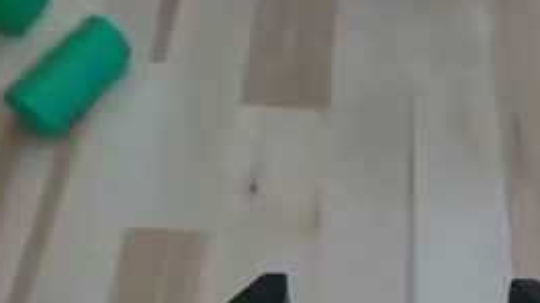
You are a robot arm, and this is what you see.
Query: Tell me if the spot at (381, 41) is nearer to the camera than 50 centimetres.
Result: Yes.
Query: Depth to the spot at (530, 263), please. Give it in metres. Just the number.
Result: 0.288
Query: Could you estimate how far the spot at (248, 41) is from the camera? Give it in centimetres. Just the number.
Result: 37.3
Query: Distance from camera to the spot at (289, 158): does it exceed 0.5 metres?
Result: No.
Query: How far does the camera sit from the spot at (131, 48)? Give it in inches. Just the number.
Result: 14.8
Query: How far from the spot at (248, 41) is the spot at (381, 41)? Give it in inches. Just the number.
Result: 2.9
